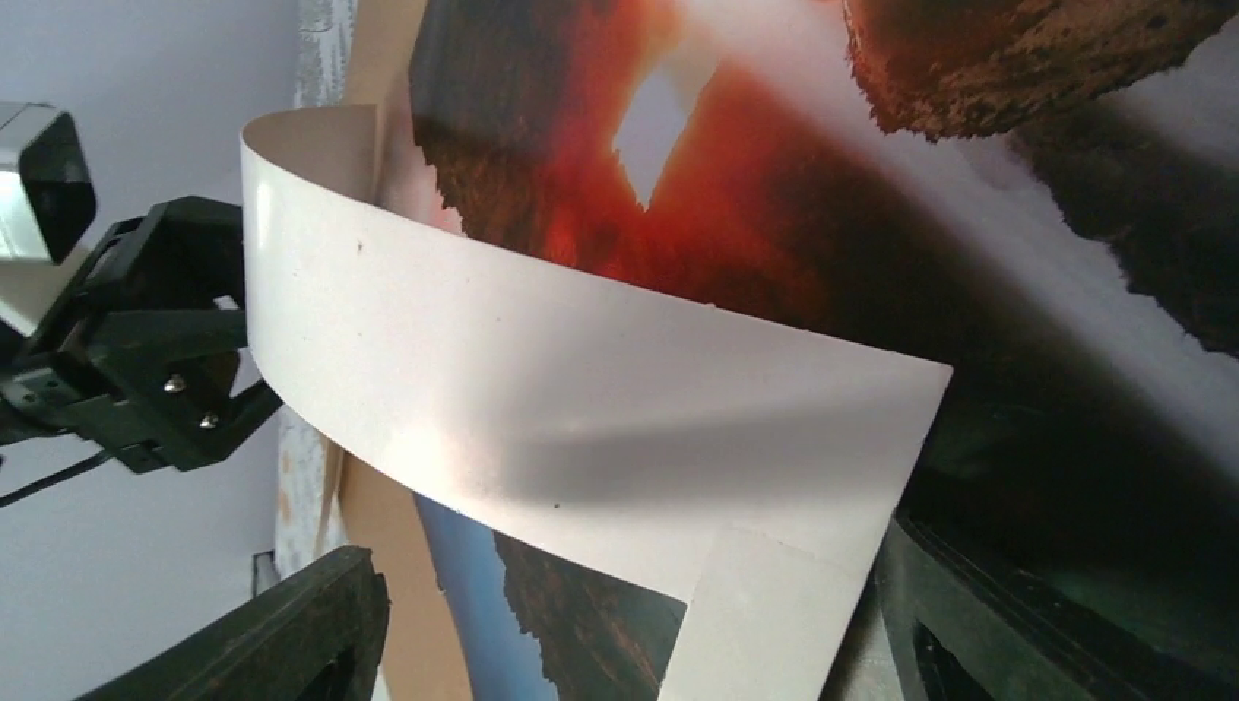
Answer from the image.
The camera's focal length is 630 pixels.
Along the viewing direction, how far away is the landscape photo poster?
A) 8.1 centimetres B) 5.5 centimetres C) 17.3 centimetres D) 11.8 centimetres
A)
